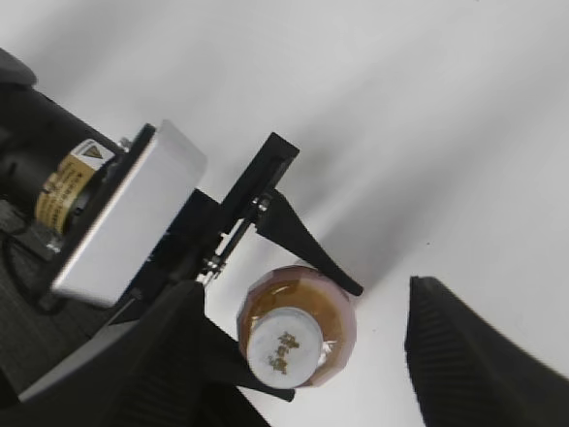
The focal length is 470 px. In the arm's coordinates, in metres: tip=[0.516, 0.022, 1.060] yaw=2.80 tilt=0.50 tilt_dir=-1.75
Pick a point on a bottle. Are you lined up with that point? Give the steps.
Bottle: at (296, 320)
Going straight down, the gripper lands at: (325, 279)
Offset right in the image ~ -0.010 m
Offset up in the image ~ -0.013 m
Image right, in the arm's axes = (cos(yaw), sin(yaw)) = (cos(2.80), sin(2.80)) = (-0.942, 0.335)
Image up, in the arm's axes = (-sin(yaw), cos(yaw)) = (-0.335, -0.942)
Move = offset right * image right + offset up * image up = -0.010 * (-0.942, 0.335) + (-0.013) * (-0.335, -0.942) = (0.014, 0.009) m
Target = tip + move = (0.516, 0.022) + (0.014, 0.009) = (0.530, 0.031) m
Length of the move = sqrt(0.014**2 + 0.009**2) = 0.017 m
Lined up (within 0.02 m)? 0.017 < 0.02, so yes
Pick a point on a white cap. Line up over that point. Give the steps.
White cap: at (285, 344)
Going straight down, the gripper lands at: (325, 279)
Offset right in the image ~ -0.014 m
Offset up in the image ~ -0.022 m
Image right, in the arm's axes = (cos(yaw), sin(yaw)) = (cos(2.80), sin(2.80)) = (-0.942, 0.335)
Image up, in the arm's axes = (-sin(yaw), cos(yaw)) = (-0.335, -0.942)
Move = offset right * image right + offset up * image up = -0.014 * (-0.942, 0.335) + (-0.022) * (-0.335, -0.942) = (0.021, 0.016) m
Target = tip + move = (0.516, 0.022) + (0.021, 0.016) = (0.537, 0.038) m
Length of the move = sqrt(0.021**2 + 0.016**2) = 0.026 m
Lined up to begin with (within 0.02 m)? 0.026 >= 0.02, so no
